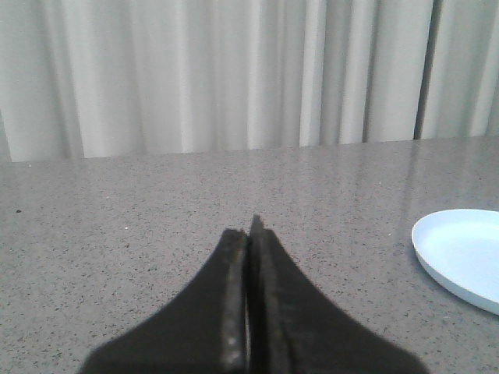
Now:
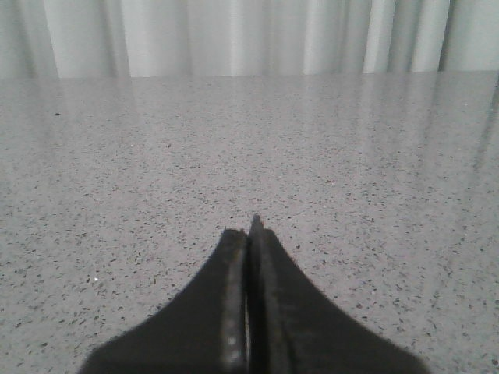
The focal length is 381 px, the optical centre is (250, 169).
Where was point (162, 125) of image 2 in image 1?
[119, 219]
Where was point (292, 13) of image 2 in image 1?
[235, 99]
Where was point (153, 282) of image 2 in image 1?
out of view
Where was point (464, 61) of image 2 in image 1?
[383, 135]
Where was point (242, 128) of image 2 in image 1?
[192, 219]
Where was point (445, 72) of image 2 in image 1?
[368, 143]
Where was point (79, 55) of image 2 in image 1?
[34, 139]
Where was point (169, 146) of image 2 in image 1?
[127, 245]
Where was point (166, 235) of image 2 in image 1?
hidden
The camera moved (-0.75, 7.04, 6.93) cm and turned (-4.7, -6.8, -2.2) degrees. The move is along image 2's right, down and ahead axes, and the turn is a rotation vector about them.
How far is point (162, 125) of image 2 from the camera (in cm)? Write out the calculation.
In image 1: (119, 219)
Lens distortion: small
With the camera's turn undone = (119, 219) rotated by (4.7, 6.8, 2.2) degrees = (167, 182)
Parallax in y = 182 - 125 = 57 px
Pixels from centre = 182 - 169 = 13 px
Depth = (focal length * move down - pixels from centre * move ahead) / parallax = (381 * 7.04 - 13 * 6.93) / 57 = (2682.24 - 90.09) / 57 = 2592.15 / 57 = 45.5 cm
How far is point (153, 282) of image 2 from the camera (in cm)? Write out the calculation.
In image 1: out of view, so can't triangulate
Depth: about 21.4 cm
